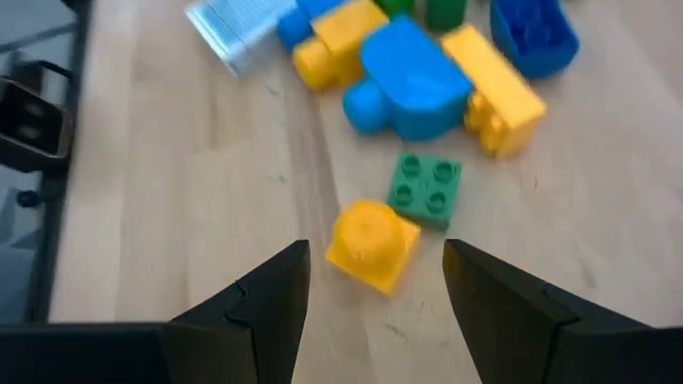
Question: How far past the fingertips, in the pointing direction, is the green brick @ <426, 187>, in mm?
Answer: 61 millimetres

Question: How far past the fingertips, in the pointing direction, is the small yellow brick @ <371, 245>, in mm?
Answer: 14 millimetres

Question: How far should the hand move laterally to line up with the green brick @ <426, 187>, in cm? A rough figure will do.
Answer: Right: 3 centimetres

